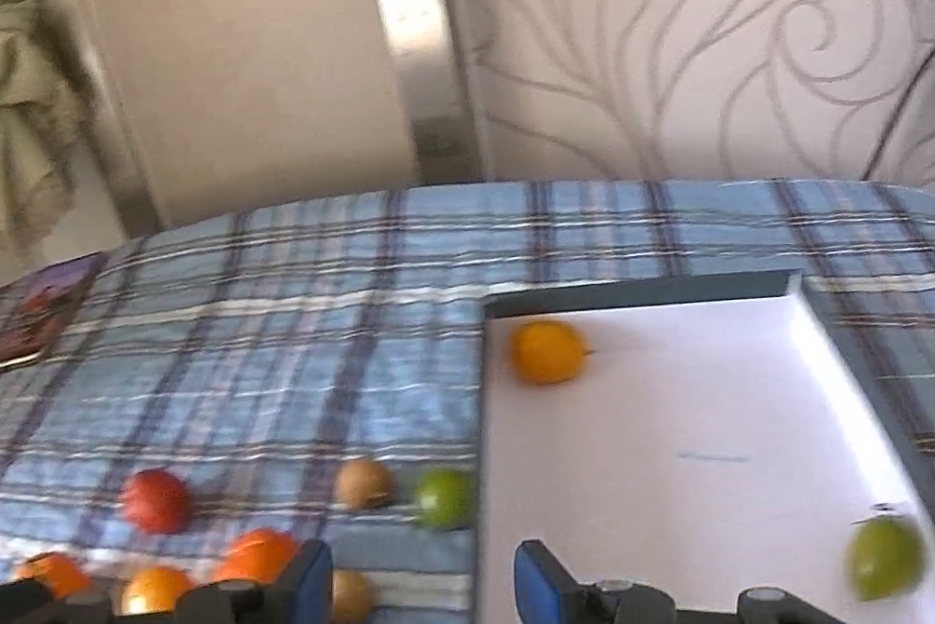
Which is the narrower of the two in the real world, the green fruit located at (x=445, y=493) or the orange located at (x=548, y=350)?
a: the orange
b: the green fruit
b: the green fruit
The red fruit located at (x=155, y=497) doesn't move. Which way, right or left, does the orange located at (x=548, y=350) need to travel in the image to reach it?
a: left
b: right
a: left
Where the red fruit located at (x=155, y=497) is the reference, is the green fruit located at (x=445, y=493) right or left of it in the photo?
a: right
b: left
a: right
On the screen, which way vertically is the red fruit located at (x=155, y=497) from the orange located at (x=548, y=350)? Up or down?
a: down
b: up
a: down
Does the green fruit located at (x=445, y=493) need to move down or up in the image so that it reaches the orange located at (x=548, y=350)?
a: down
b: up
b: up
